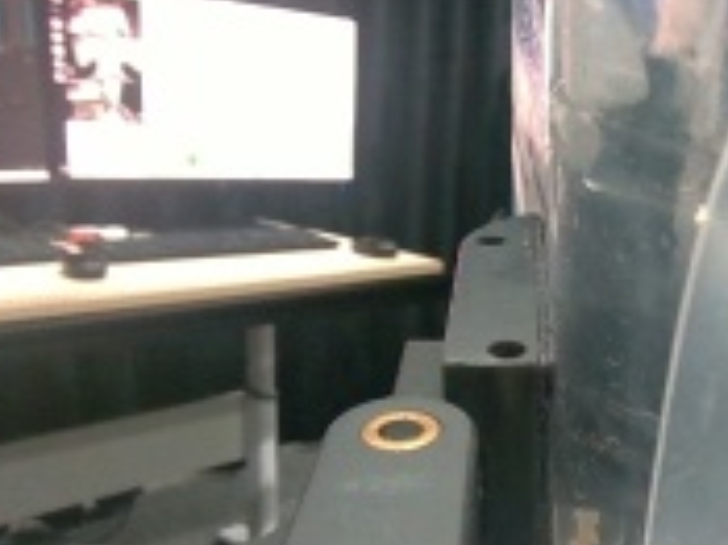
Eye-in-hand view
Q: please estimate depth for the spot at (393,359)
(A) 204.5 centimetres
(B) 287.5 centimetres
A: B
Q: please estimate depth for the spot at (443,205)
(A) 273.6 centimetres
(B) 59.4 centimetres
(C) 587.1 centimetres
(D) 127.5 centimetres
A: A
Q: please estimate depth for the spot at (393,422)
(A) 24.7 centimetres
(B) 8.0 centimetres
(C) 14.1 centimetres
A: B
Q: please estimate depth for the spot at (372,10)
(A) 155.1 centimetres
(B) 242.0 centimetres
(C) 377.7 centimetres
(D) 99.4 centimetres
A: B
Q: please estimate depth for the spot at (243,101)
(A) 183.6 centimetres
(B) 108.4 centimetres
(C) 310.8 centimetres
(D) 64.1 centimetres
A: A
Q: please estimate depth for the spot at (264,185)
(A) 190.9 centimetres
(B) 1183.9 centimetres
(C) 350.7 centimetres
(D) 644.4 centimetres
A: A
